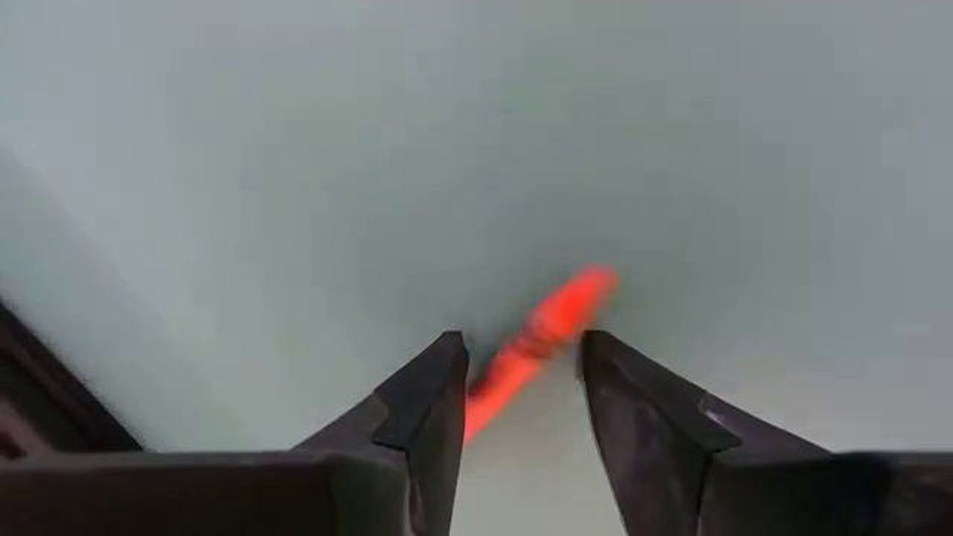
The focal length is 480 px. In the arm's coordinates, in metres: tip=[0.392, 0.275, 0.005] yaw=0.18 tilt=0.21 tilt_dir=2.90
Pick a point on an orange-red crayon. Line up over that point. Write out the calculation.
Orange-red crayon: at (539, 341)
Where the gripper would land: (525, 356)
Offset right in the image: about 0.004 m
Offset up in the image: about 0.005 m
Image right, in the arm's axes = (cos(yaw), sin(yaw)) = (cos(0.18), sin(0.18)) = (0.984, 0.179)
Image up, in the arm's axes = (-sin(yaw), cos(yaw)) = (-0.179, 0.984)
Move = offset right * image right + offset up * image up = 0.004 * (0.984, 0.179) + 0.005 * (-0.179, 0.984) = (0.003, 0.006) m
New position = tip + move = (0.392, 0.275) + (0.003, 0.006) = (0.395, 0.281) m
Length of the move = sqrt(0.003^2 + 0.006^2) = 0.007 m
Lined up before moving (within 0.02 m)? 0.007 < 0.02, so yes
